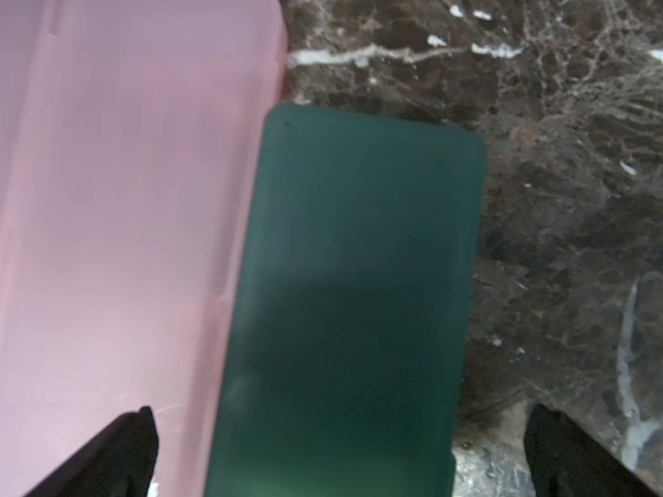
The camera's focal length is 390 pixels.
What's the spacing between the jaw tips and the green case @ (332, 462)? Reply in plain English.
Measured from the fingertips, the green case @ (332, 462) is 1.9 centimeters away.
